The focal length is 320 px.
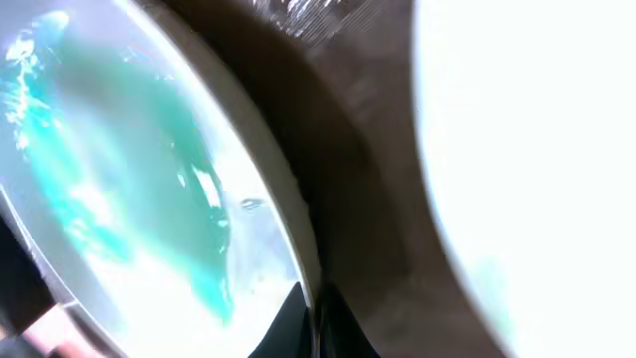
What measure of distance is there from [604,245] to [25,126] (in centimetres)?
22.6

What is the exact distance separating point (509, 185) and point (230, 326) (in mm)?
122

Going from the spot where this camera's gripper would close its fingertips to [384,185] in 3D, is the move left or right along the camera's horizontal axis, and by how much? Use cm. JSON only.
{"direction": "right", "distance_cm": 1.8}

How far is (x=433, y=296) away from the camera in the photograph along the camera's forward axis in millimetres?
89

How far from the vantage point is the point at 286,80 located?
84 mm

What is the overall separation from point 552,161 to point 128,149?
0.447 feet

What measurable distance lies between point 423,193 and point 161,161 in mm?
93

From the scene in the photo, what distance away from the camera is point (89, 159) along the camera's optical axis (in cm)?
14.4

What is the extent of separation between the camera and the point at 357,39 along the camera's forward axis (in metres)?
0.072

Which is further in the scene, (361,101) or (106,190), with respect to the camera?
(106,190)

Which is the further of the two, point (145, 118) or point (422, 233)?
point (145, 118)

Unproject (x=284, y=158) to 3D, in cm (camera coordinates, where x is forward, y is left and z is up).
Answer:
(9.5, 0.9, 0.6)

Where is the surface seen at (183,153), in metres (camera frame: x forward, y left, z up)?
(0.110, 0.045, 0.008)

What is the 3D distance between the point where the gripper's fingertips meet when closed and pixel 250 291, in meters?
0.037

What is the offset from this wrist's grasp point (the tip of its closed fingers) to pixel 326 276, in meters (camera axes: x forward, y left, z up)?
(0.011, -0.004, 0.002)

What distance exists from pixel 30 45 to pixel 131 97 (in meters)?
0.060

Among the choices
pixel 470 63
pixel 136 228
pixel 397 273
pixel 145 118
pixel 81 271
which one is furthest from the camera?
pixel 81 271

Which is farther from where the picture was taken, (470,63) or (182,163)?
(182,163)

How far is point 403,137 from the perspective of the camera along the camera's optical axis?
0.075 m

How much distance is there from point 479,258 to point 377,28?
2.30 inches

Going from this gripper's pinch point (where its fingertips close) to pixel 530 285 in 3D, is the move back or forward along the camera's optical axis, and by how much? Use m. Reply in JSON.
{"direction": "back", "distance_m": 0.021}

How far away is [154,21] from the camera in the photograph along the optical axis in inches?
3.59

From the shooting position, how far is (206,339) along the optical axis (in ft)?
0.502

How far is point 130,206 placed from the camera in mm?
142

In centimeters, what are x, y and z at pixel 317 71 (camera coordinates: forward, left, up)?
(7.9, -0.1, 2.6)

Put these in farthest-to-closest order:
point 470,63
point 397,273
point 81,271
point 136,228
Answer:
1. point 81,271
2. point 136,228
3. point 397,273
4. point 470,63

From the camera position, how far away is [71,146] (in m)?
0.148
